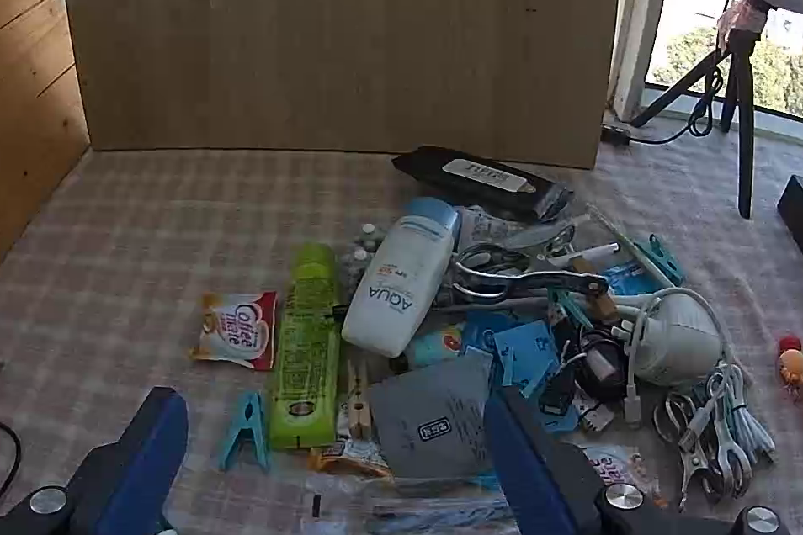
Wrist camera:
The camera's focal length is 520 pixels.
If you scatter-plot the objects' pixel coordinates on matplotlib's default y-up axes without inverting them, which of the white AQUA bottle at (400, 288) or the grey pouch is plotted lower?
The white AQUA bottle
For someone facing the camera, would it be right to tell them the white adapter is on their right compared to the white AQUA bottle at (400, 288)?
No
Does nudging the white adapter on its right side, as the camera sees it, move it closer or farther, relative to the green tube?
Closer
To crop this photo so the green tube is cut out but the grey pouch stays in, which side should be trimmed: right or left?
Left
